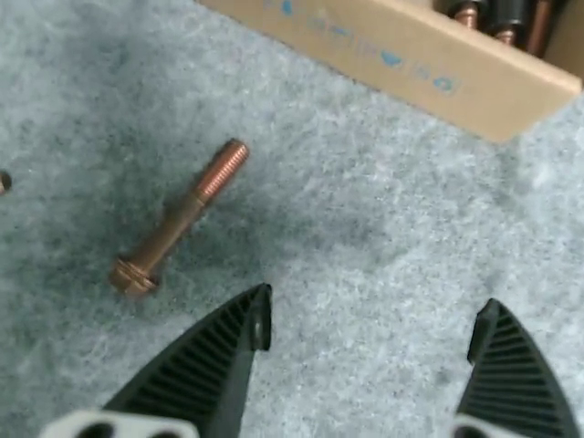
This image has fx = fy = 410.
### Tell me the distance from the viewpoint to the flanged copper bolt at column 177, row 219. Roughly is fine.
161 mm

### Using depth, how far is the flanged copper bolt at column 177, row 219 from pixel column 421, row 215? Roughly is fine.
100 mm

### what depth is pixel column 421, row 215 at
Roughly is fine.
173 mm

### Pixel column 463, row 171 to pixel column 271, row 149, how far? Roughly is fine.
83 mm

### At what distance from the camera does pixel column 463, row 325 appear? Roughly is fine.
167 mm

